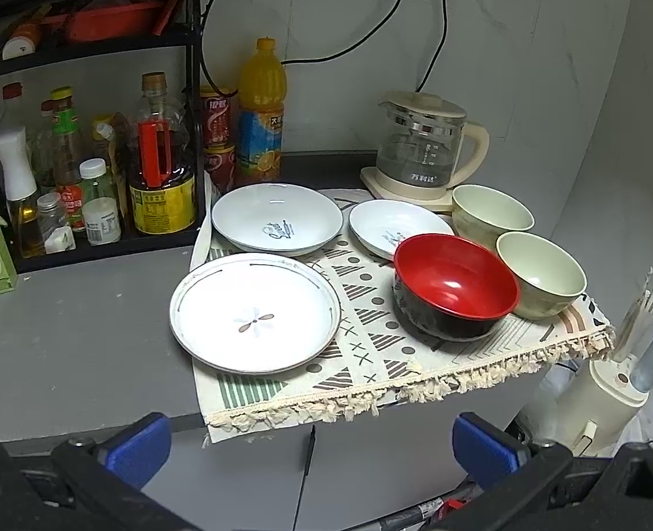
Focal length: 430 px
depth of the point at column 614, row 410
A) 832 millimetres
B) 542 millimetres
A
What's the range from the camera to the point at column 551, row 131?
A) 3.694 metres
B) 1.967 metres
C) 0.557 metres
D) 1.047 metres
D
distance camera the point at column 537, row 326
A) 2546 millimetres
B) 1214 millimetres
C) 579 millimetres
C
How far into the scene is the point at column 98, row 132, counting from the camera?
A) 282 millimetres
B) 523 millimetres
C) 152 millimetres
B
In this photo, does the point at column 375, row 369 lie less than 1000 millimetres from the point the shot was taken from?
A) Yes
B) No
A
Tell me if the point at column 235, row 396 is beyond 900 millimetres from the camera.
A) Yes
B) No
B
